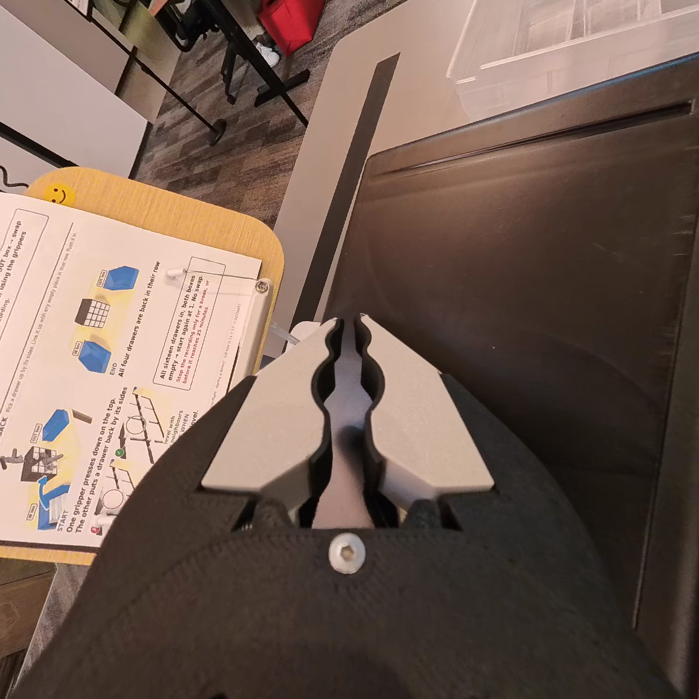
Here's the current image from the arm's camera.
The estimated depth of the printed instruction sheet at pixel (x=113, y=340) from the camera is 27 centimetres.
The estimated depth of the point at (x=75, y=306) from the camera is 26 centimetres.
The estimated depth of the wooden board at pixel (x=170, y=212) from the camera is 29 centimetres.
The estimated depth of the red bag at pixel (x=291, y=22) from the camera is 198 centimetres.
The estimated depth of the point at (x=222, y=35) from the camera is 307 centimetres.
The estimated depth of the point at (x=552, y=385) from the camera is 10 centimetres.
